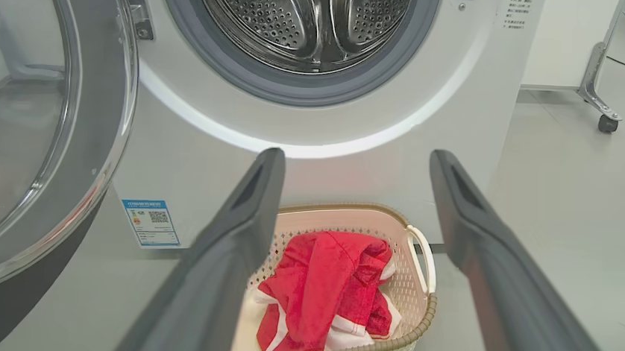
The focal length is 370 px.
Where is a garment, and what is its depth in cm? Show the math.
Location: (331, 310)
Opposite edges: (253, 298), (380, 285)
Apparent size = √((380 - 253)² + (298 - 285)²) = 128 px
Actual size ≈ 18.0 cm
Distance = focal length · actual size / apparent size = 370 · 18.0 / 128 = 52.0 cm
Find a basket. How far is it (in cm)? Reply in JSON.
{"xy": [368, 219], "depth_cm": 58.2}
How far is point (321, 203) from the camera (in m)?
0.60
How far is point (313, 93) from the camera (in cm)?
51.3
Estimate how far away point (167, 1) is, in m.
0.43
